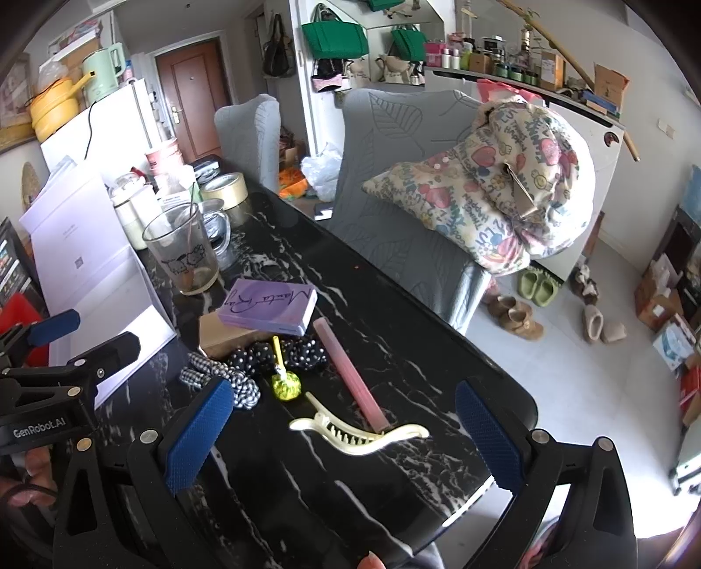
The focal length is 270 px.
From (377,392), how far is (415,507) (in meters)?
0.111

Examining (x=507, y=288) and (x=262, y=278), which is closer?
(x=262, y=278)

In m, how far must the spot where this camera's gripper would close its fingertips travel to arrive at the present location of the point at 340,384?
0.123

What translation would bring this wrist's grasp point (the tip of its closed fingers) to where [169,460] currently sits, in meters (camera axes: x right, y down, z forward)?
(-0.052, 0.011, -0.073)

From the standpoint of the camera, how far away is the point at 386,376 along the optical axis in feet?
0.807

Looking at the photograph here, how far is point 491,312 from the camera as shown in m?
1.142

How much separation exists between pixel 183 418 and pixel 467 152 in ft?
1.324

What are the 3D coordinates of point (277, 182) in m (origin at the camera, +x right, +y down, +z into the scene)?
(-0.187, -0.324, 0.686)

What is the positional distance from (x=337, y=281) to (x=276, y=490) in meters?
0.245

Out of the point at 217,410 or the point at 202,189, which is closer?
the point at 217,410

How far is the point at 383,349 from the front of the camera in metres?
0.266

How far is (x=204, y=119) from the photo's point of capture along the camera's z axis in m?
2.728

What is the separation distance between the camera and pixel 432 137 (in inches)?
15.59

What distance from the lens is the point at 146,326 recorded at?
0.257m

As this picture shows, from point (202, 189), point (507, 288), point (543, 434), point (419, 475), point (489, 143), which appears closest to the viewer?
point (543, 434)

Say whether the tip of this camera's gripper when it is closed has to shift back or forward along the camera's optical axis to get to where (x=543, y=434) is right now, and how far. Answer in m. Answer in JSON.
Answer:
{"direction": "back", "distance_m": 0.069}

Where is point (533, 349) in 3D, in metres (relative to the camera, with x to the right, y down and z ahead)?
(0.864, 0.229, 0.998)

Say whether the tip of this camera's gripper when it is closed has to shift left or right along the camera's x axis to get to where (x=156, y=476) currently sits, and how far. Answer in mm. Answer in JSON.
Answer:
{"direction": "left", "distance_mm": 50}

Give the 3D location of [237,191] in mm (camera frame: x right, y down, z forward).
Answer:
(-225, -226, 505)

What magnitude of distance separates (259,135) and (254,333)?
0.538m

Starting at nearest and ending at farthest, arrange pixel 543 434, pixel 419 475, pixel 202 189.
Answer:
pixel 543 434 → pixel 419 475 → pixel 202 189

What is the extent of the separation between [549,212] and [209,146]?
407.6 centimetres

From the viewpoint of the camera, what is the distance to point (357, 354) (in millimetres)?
265

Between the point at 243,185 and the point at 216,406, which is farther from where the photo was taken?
the point at 243,185

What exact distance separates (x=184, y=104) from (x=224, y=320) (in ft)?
12.888

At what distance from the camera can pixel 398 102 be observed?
0.426 metres

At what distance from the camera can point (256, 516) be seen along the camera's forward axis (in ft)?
0.532
